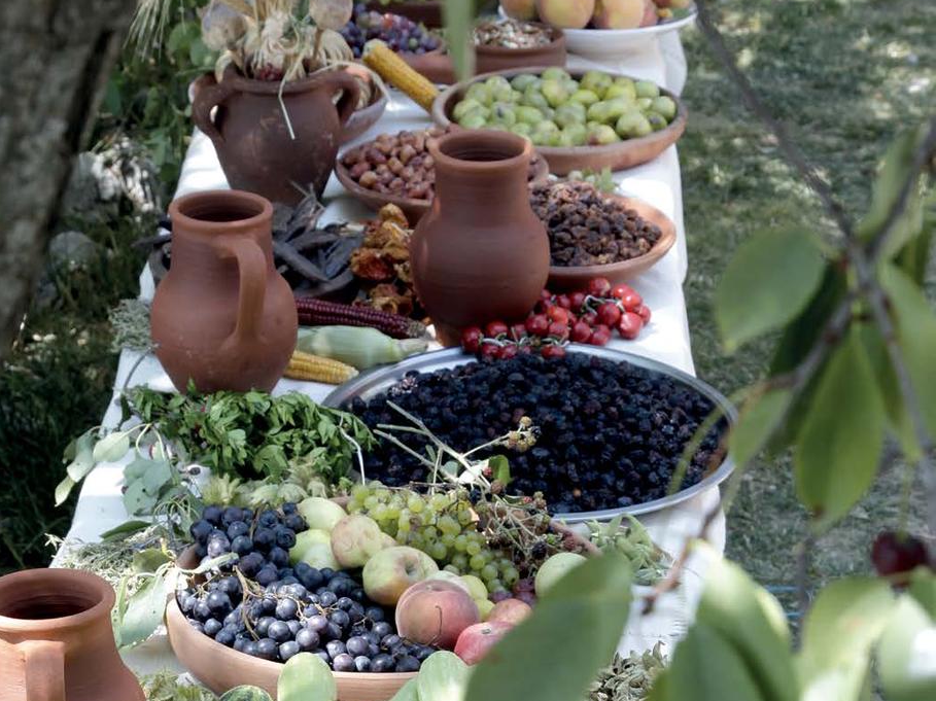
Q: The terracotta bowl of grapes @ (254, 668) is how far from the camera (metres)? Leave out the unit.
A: 2.08
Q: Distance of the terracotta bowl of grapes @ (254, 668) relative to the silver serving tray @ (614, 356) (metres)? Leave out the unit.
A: 0.84
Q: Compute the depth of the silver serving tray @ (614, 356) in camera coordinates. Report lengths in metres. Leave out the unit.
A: 2.74
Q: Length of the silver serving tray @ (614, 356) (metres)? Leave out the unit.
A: 0.46
